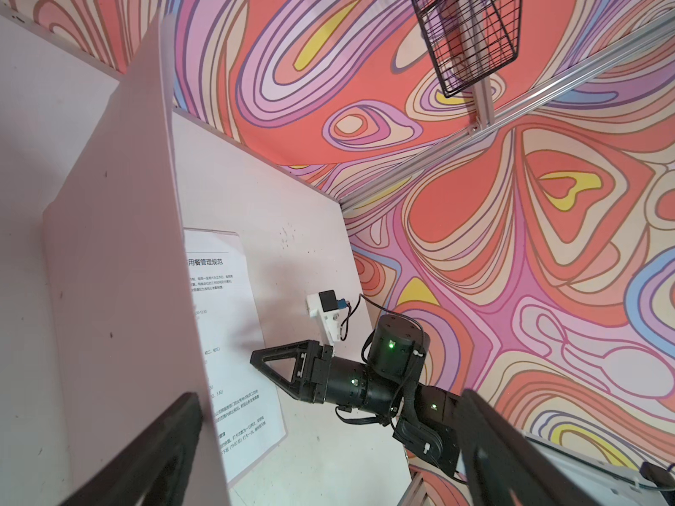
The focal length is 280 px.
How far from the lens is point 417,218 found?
32.48 inches

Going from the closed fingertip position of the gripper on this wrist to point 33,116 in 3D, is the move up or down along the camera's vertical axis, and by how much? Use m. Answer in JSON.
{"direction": "up", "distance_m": 0.185}

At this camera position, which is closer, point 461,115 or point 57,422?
point 57,422

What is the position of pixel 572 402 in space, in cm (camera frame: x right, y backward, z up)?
(47.2, -60.1, -28.1)

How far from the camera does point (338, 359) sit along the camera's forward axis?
0.388 meters

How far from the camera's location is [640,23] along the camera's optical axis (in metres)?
0.612

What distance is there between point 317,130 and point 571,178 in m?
0.575

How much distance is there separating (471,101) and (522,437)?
78.1 cm

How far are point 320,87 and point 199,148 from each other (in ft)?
0.830

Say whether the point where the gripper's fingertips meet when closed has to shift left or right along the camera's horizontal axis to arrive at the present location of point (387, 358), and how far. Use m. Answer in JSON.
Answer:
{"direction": "right", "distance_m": 0.069}

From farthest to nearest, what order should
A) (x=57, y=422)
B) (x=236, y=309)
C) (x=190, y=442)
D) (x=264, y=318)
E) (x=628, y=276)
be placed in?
(x=628, y=276) > (x=264, y=318) > (x=236, y=309) > (x=57, y=422) > (x=190, y=442)

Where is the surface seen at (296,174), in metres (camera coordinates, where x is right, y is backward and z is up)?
(-0.111, -0.753, 0.198)

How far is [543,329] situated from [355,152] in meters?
0.578

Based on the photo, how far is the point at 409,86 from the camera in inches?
23.86

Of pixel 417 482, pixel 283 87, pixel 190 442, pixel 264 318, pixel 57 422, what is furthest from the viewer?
pixel 417 482

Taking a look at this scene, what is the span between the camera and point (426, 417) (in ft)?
1.184

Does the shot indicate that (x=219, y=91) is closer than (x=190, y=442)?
No

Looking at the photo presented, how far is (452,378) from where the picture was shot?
0.721 metres

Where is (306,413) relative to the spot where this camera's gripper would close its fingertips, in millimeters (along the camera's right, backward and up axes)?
(-47, -373, -197)

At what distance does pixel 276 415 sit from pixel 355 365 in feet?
0.461

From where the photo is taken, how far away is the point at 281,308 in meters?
0.504

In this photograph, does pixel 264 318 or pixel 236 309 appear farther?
pixel 264 318

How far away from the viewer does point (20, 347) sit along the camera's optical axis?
0.223 metres

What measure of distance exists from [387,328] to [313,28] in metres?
0.444

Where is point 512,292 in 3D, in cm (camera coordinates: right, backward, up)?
(40.3, -68.0, -8.4)

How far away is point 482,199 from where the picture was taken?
2.436 feet

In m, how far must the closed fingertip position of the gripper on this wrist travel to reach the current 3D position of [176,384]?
0.060
